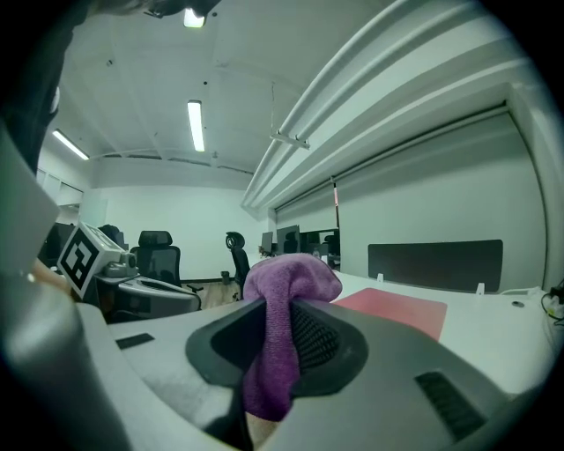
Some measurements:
**Question:** what is the distance from camera to the point at (285,167) minus the distance to the point at (374,263)
(in m)
**Answer:** 1.13 m.

**Question:** How far away does the point at (209,183) sit from the point where this was shot in m?
**Answer:** 3.06 m.

**Question:** Between the point at (209,183) and the point at (375,201), what's the distance in m?
**Answer:** 3.50 m.

**Question:** Give an estimate of the distance between the point at (278,220) and the point at (285,167). (in m)
**Answer:** 1.20 m.

**Question:** Depth estimate for the point at (217,273), please. (in m)
**Answer:** 2.90 m.

**Question:** Estimate the extra distance from the camera to the point at (278,220) compared with the point at (375,201). (in m)
**Answer:** 1.81 m.

**Question:** Along the viewing direction, how far away is the point at (385,197) in m?
**Answer:** 0.94 m.

